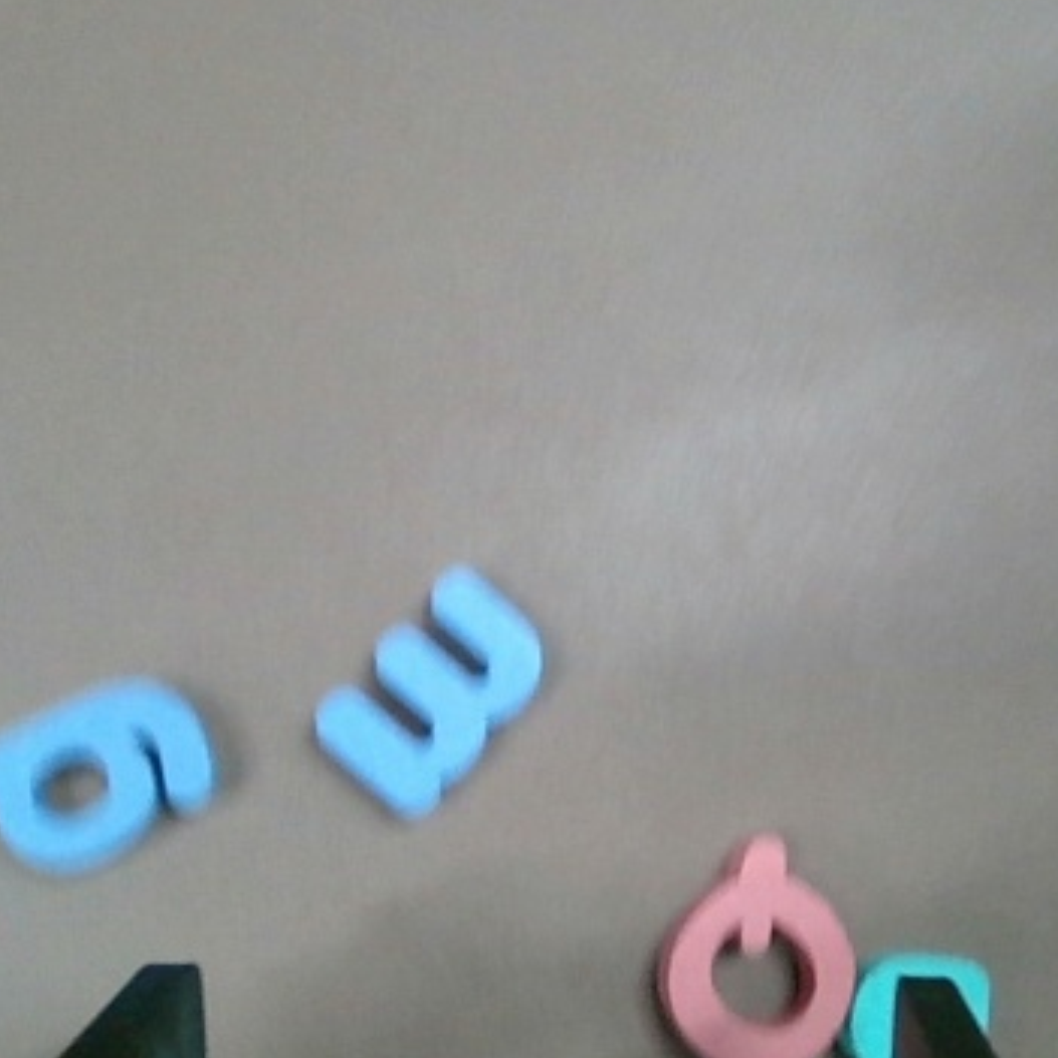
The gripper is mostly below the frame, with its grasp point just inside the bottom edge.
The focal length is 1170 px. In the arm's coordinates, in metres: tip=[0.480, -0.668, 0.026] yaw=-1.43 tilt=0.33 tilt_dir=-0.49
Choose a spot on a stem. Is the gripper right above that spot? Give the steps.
Stem: pixel (761, 887)
Spot straight below the gripper: (525, 999)
Offset right in the image ≈ 0.040 m
Offset up in the image ≈ 0.017 m
Image right, in the arm's axes = (cos(yaw), sin(yaw)) = (cos(-1.43), sin(-1.43)) = (0.140, -0.990)
Image up, in the arm's axes = (-sin(yaw), cos(yaw)) = (0.990, 0.140)
Move = offset right * image right + offset up * image up = 0.040 * (0.140, -0.990) + 0.017 * (0.990, 0.140) = (0.022, -0.037) m
Target = tip + move = (0.480, -0.668) + (0.022, -0.037) = (0.502, -0.705) m
Length of the move = sqrt(0.022^2 + (-0.037)^2) = 0.043 m
Lined up (within 0.02 m)? 0.043 >= 0.02, so no
